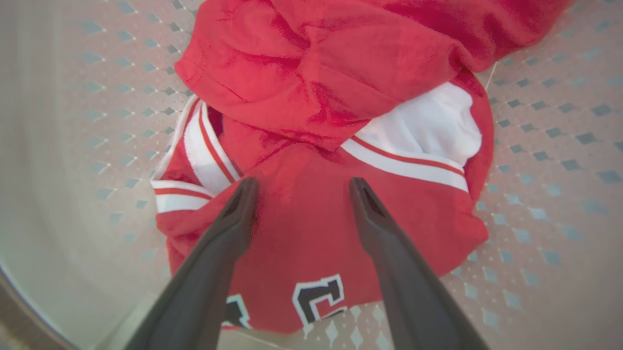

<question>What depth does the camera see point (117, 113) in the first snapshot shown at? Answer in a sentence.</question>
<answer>The camera is 133 millimetres from point (117, 113) in the first snapshot shown.</answer>
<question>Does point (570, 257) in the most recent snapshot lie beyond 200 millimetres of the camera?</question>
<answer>No.</answer>
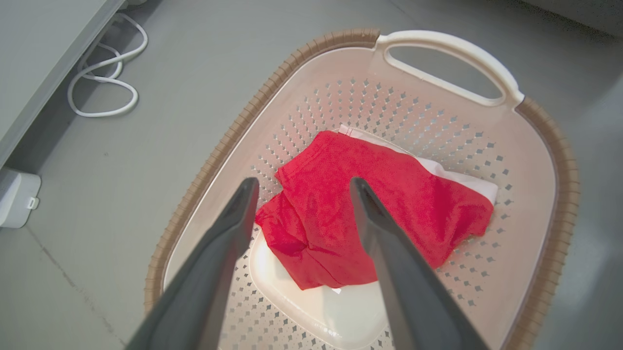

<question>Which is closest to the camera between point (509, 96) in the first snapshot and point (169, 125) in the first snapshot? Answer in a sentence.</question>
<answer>Point (509, 96) in the first snapshot is closer to the camera.</answer>
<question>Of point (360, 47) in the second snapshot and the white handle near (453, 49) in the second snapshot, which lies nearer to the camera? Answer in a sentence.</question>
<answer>The white handle near (453, 49) in the second snapshot is the nearer one.</answer>
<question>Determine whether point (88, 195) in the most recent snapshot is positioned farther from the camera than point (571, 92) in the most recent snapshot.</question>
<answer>Yes.</answer>
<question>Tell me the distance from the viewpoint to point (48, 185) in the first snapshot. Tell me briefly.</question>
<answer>Maybe 101 millimetres.</answer>
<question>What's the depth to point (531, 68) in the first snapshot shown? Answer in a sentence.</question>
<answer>That's 111 millimetres.</answer>
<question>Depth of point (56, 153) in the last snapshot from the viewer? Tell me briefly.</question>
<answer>Somewhere near 396 millimetres.</answer>
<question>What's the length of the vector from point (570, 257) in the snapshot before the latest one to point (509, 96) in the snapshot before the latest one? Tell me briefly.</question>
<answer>Roughly 81 millimetres.</answer>
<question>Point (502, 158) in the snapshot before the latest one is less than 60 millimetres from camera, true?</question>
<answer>No.</answer>
